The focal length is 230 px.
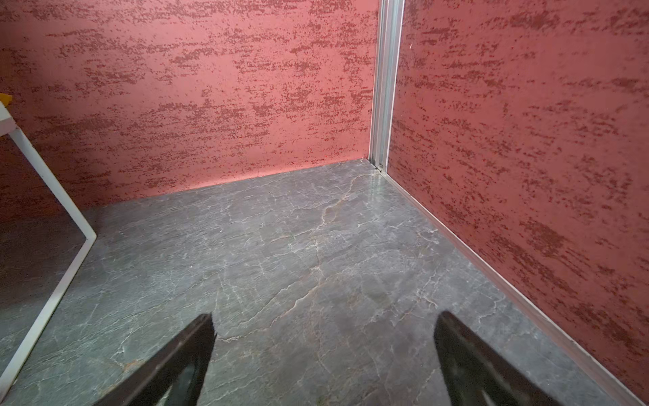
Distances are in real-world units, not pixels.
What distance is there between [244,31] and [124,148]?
276mm

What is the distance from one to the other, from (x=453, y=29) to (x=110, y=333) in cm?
51.4

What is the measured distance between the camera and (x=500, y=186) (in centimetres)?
28.2

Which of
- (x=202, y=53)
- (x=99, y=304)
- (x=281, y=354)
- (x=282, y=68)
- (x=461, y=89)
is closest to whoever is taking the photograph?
(x=281, y=354)

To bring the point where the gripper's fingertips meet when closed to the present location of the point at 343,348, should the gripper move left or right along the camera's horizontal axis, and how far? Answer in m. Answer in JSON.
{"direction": "right", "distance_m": 0.020}

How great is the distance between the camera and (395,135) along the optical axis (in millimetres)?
484

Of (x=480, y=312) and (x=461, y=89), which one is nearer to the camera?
(x=480, y=312)

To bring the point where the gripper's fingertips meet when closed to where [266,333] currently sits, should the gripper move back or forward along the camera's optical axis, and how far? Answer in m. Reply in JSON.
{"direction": "forward", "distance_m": 0.117}

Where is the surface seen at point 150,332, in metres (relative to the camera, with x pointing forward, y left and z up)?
(0.219, 0.164, -0.119)

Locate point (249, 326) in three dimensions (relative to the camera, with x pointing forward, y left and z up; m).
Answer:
(0.217, 0.068, -0.113)

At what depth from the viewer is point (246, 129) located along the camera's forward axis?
1.436ft

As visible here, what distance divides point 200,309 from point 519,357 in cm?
29.0

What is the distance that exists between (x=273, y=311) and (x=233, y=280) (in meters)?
0.064

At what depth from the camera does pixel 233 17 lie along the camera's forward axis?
0.355m

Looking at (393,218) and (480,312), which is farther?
(393,218)

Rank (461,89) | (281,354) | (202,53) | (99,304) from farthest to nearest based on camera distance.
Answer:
1. (202,53)
2. (461,89)
3. (99,304)
4. (281,354)

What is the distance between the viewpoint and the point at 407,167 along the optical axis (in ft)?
1.523

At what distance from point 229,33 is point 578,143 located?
1.498ft

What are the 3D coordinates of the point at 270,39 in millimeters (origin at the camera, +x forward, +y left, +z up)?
(383, 84, 251)

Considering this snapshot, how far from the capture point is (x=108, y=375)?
191 mm

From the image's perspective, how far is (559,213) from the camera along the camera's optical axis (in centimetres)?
22.8

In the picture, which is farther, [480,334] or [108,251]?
[108,251]

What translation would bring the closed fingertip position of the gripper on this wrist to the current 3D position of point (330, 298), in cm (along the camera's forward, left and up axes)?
(14.2, -1.0, -4.6)

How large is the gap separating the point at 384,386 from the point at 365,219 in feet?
0.639

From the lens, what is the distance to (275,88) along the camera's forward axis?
420mm

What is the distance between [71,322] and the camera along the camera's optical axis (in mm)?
232

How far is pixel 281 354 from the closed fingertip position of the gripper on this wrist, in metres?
0.130
